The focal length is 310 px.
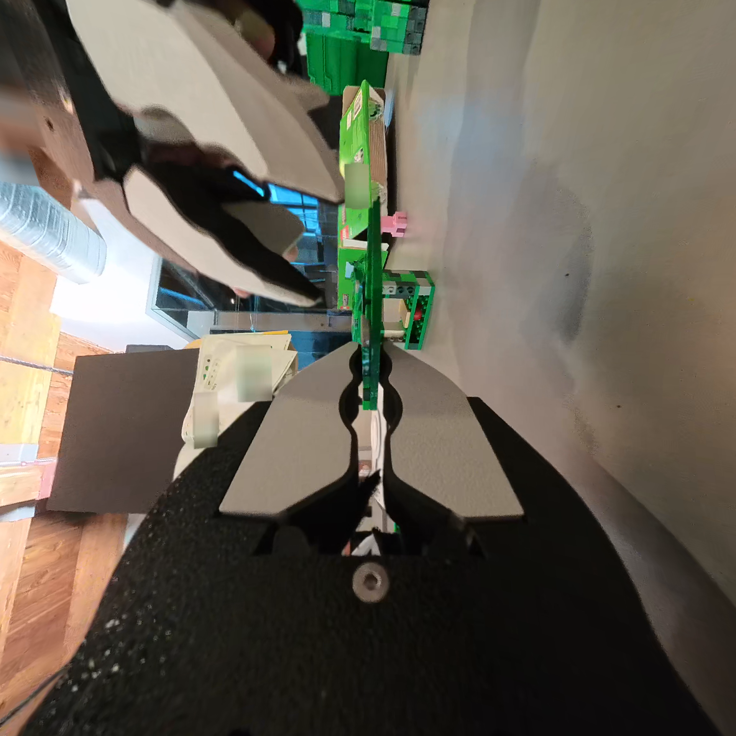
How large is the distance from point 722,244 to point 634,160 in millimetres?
36

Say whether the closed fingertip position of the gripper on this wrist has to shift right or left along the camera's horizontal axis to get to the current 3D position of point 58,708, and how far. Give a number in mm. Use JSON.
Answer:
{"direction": "left", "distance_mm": 41}

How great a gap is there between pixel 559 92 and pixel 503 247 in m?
0.056

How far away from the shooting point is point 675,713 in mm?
41

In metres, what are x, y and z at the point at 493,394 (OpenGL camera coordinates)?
(0.064, -0.013, -0.157)

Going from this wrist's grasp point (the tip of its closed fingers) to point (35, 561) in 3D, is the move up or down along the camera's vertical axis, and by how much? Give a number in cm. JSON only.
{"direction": "down", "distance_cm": 173.4}

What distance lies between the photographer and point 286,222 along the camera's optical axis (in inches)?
6.07

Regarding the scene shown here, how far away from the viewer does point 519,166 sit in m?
0.137

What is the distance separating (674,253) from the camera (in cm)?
7.4

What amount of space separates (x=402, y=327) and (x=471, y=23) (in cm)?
20.2

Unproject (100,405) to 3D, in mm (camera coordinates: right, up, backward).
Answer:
(-499, -70, -576)

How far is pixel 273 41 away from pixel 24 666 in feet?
15.501

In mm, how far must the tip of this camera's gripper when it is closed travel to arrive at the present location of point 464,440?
73

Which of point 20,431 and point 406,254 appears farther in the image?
point 20,431

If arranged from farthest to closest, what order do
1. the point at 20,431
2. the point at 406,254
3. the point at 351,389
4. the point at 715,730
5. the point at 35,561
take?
the point at 35,561 > the point at 20,431 > the point at 406,254 > the point at 351,389 > the point at 715,730

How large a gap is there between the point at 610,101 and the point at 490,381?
11.1 centimetres

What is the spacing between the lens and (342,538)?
22.5 cm

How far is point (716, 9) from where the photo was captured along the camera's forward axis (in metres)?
0.066

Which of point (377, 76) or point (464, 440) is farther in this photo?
point (377, 76)

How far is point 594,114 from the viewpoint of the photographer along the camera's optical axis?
97 mm

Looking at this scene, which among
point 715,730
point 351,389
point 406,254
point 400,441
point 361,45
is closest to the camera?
point 715,730

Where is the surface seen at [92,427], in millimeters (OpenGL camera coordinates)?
(-507, -111, -569)

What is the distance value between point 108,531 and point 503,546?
15.135 ft

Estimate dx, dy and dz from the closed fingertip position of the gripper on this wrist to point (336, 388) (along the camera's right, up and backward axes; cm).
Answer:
(-1.0, -1.6, 4.5)

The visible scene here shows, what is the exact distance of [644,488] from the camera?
0.080 metres

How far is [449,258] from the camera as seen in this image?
0.730ft

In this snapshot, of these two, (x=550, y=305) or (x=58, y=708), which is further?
(x=550, y=305)
